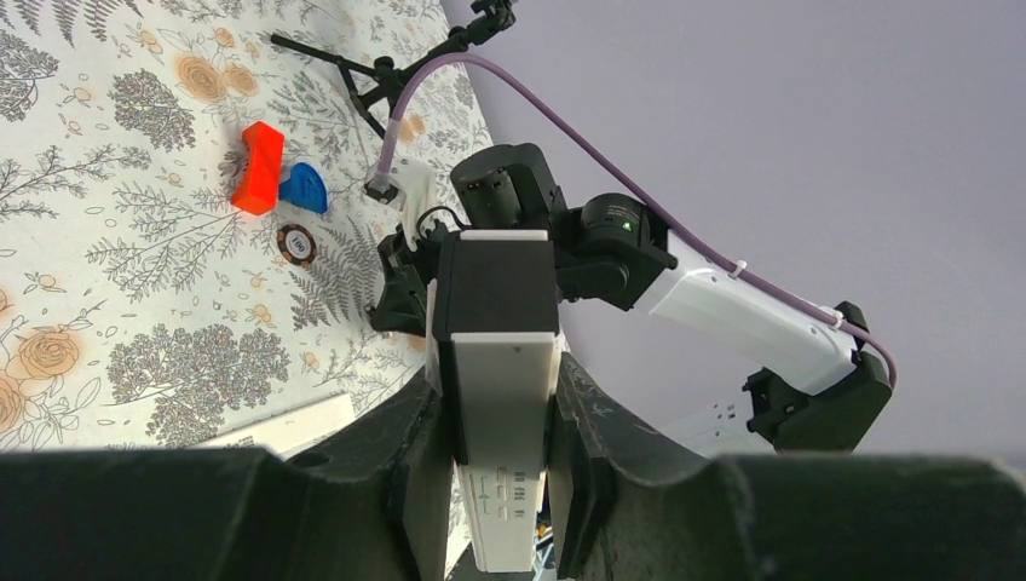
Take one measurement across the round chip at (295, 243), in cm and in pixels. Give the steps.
True size ≈ 3.9 cm
Edges: (281, 228), (312, 260)
Size in the image = √((312 - 281)² + (260 - 228)²) = 45 px
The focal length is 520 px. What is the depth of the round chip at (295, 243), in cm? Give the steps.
Depth = focal length · true size / size in the image = 520 · 3.9 / 45 = 45.1 cm
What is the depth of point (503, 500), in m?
0.144
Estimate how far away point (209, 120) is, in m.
0.427
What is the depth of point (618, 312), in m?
0.919
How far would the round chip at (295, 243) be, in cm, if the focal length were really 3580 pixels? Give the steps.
Depth = focal length · true size / size in the image = 3580 · 3.9 / 45 = 310.3 cm
